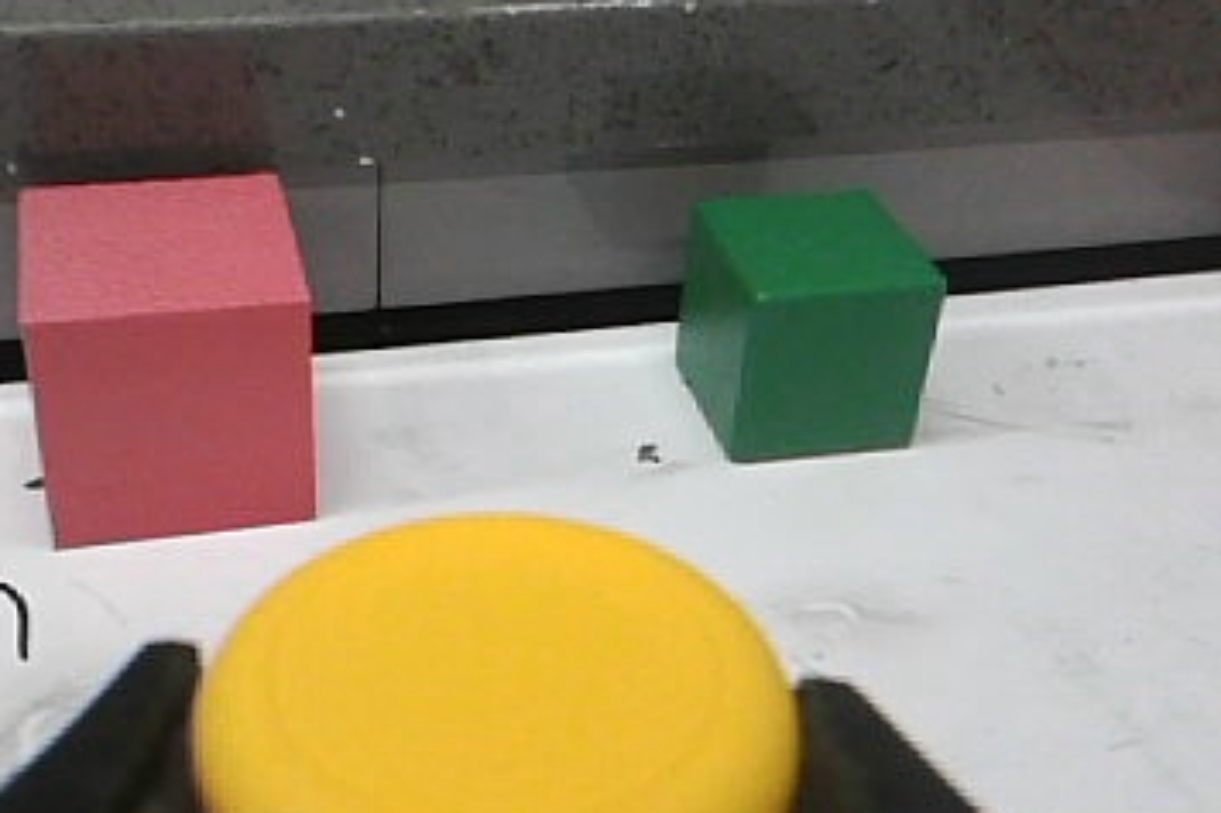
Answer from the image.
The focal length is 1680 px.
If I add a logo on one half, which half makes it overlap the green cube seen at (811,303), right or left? right
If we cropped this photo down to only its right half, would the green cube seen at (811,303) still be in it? yes
